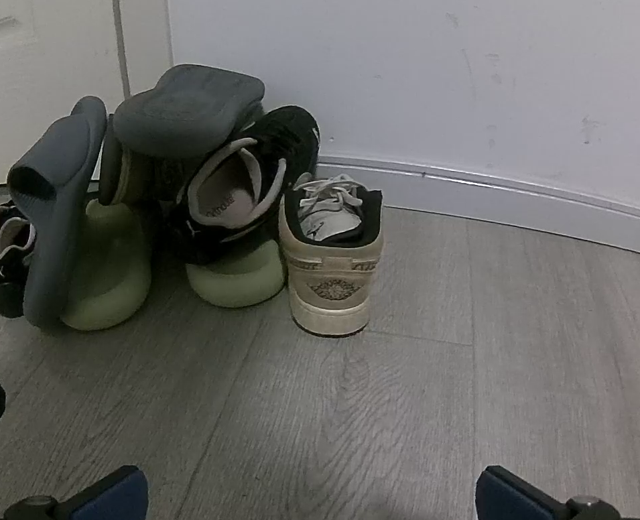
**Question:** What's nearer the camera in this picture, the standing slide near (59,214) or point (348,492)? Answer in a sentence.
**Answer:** Of the standing slide near (59,214) and point (348,492), the one in front from the camera's view is point (348,492).

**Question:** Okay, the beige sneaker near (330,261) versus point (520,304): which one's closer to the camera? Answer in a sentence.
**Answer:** When the beige sneaker near (330,261) and point (520,304) are compared by distance to the camera, the closer is the beige sneaker near (330,261).

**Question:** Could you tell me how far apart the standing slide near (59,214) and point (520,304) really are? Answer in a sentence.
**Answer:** distance from the standing slide near (59,214) to point (520,304) is roughly 458 mm

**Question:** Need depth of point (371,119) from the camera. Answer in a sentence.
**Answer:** Looking through the camera, point (371,119) is about 596 mm away.

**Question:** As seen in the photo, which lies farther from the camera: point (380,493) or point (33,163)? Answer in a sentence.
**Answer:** Of the two, point (380,493) and point (33,163), the farther is point (33,163).

